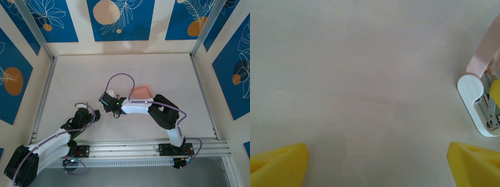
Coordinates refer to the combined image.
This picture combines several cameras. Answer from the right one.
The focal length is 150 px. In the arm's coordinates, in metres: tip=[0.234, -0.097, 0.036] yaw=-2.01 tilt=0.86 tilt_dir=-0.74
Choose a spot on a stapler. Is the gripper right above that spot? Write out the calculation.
Stapler: at (470, 87)
Where the gripper would land: (367, 150)
Error right in the image ≈ 0.099 m
Error up in the image ≈ 0.057 m
Image right, in the arm's axes = (cos(yaw), sin(yaw)) = (cos(-2.01), sin(-2.01)) = (-0.425, -0.905)
Image up, in the arm's axes = (-sin(yaw), cos(yaw)) = (0.905, -0.425)
Move = error right × image right + error up × image up = 0.099 × (-0.425, -0.905) + 0.057 × (0.905, -0.425) = (0.010, -0.114) m
New position = tip + move = (0.234, -0.097) + (0.010, -0.114) = (0.244, -0.211) m
Distance to move = √(0.010² + (-0.114)²) = 0.114 m
Lined up (within 0.02 m)? 0.114 ≥ 0.02, so no
